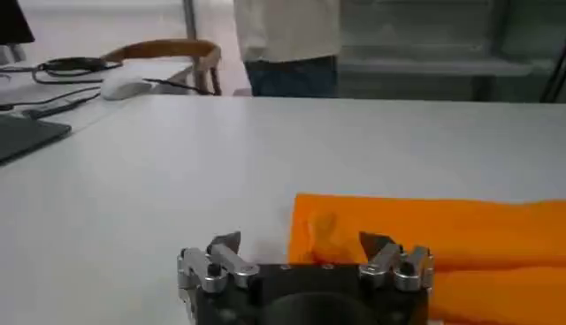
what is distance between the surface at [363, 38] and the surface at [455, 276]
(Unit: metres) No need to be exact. 1.5
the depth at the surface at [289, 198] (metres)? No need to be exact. 0.3
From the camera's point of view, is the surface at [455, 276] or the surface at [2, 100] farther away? surface at [2, 100]
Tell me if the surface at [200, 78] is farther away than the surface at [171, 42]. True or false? false
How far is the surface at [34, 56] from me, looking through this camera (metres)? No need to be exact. 1.9
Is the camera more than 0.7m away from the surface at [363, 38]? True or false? true
